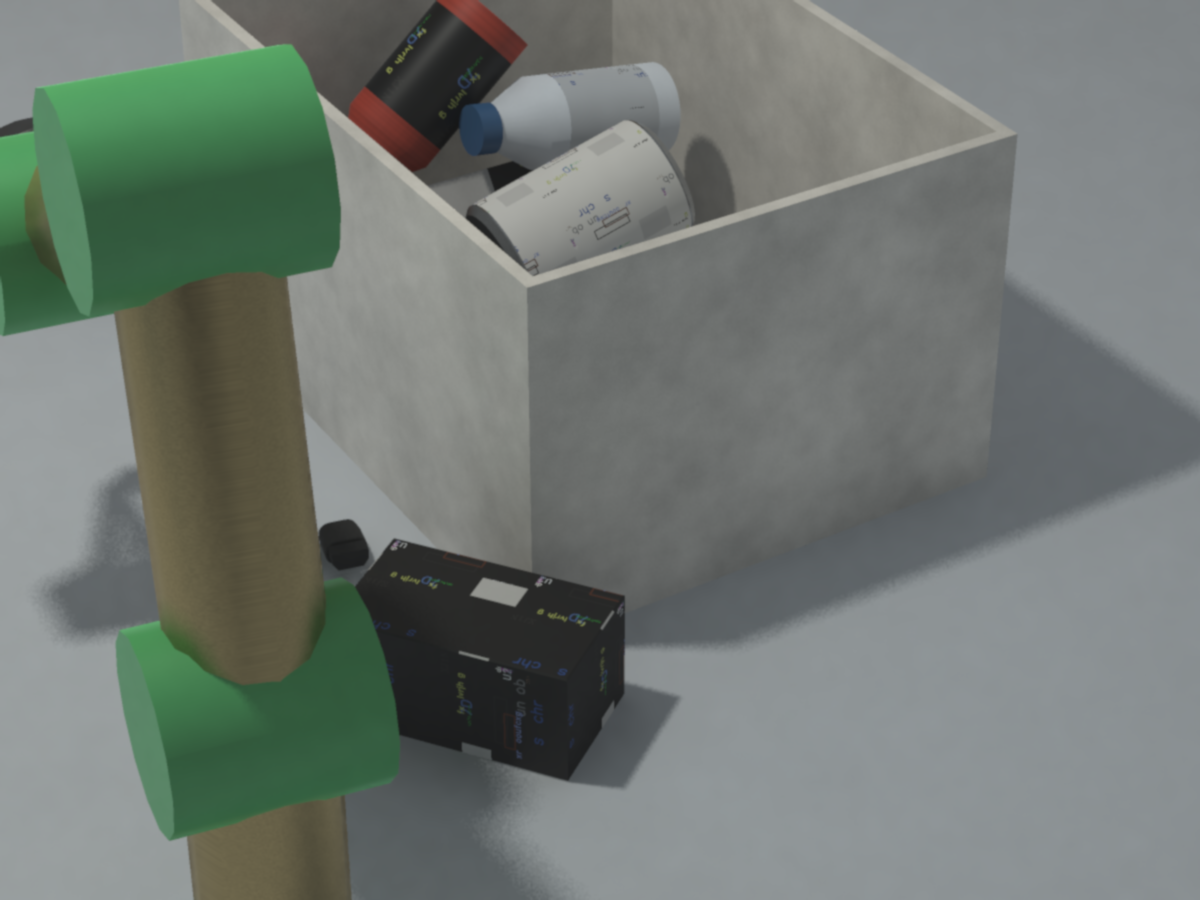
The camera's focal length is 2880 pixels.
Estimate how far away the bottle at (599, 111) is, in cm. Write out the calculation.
True size ~ 13.4 cm
Opposite edges: (460, 133), (678, 100)
Size in the image = sqrt((678 - 460)**2 + (133 - 100)**2) = 220 px
Distance from the camera = focal length * true size / size in the image = 2880 * 13.4 / 220 = 175.4 cm
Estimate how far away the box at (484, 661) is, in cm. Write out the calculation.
True size ~ 9.6 cm
Opposite edges: (462, 751), (508, 567)
Size in the image = sqrt((508 - 462)**2 + (751 - 567)**2) = 190 px
Distance from the camera = focal length * true size / size in the image = 2880 * 9.6 / 190 = 145.5 cm
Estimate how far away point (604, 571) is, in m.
1.512
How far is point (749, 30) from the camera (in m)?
1.704
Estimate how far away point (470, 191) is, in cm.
171.6
